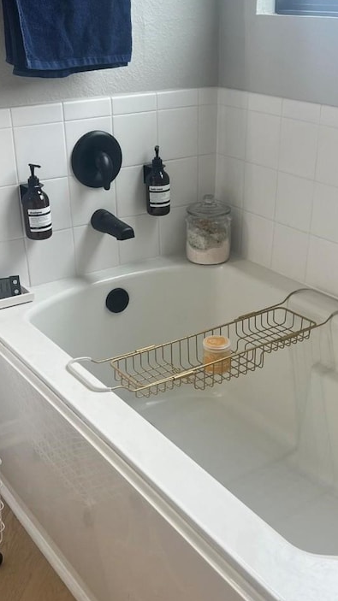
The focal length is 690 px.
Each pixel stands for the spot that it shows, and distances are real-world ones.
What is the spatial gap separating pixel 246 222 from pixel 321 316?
18.7 inches

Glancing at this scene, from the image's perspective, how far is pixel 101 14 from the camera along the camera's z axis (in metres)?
1.81

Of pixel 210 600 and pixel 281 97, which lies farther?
pixel 281 97

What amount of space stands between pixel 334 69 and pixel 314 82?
8 cm

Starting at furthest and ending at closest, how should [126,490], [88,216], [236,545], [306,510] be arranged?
1. [88,216]
2. [306,510]
3. [126,490]
4. [236,545]

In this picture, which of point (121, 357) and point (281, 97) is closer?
point (121, 357)

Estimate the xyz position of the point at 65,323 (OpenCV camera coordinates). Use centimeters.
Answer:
(-30, 7, 203)

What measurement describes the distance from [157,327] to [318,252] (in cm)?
57

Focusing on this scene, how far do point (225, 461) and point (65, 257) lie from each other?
76cm

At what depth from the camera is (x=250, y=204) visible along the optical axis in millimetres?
2145

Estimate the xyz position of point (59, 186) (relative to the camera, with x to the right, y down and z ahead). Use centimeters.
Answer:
(-31, -32, 199)

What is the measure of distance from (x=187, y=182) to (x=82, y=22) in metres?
0.62

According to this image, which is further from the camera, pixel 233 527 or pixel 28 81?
pixel 28 81

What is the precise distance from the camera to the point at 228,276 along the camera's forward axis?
7.04 ft

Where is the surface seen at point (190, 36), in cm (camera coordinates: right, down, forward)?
(6, -78, 209)

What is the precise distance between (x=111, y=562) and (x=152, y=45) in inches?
55.8

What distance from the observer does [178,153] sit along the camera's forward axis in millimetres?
2182

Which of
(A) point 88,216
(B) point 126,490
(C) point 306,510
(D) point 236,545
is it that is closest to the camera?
(D) point 236,545

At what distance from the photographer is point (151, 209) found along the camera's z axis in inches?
83.4

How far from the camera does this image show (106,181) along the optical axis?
200 centimetres

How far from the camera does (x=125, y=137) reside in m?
2.07

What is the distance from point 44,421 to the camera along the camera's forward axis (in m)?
1.57

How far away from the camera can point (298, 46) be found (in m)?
1.84
